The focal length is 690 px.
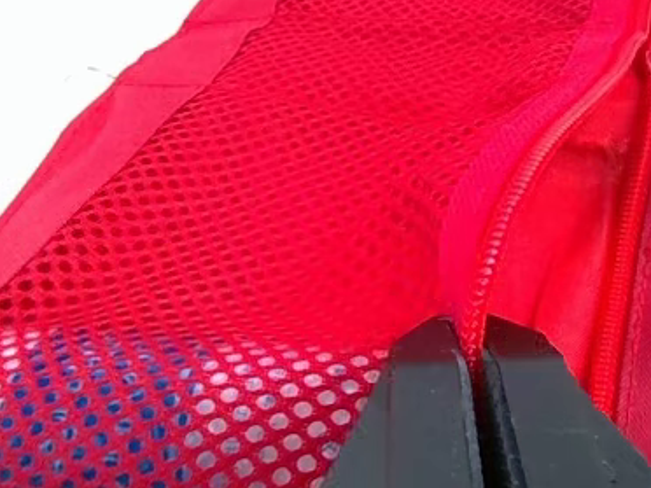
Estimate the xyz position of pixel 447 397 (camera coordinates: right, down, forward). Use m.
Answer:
(0.013, 0.016, 0.069)

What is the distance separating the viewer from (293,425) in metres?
0.103

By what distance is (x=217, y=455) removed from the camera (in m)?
0.102

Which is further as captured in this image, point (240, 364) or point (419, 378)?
point (240, 364)

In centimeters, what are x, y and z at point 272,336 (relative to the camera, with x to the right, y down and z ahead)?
(-0.9, 1.6, 11.8)

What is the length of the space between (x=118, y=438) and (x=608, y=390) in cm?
8.1

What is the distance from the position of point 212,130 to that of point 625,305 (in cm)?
10.2

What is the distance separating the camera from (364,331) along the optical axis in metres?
0.119

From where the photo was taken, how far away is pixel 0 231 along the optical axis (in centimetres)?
16.9

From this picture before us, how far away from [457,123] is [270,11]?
79mm

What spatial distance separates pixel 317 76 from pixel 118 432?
10.4 centimetres

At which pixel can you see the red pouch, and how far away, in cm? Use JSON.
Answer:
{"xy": [273, 114], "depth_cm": 16.9}

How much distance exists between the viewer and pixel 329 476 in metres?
0.063

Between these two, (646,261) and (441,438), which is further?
(646,261)

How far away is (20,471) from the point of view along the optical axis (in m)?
0.109

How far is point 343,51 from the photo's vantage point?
0.184 metres

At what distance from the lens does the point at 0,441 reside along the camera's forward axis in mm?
113

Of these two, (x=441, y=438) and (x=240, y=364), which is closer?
(x=441, y=438)
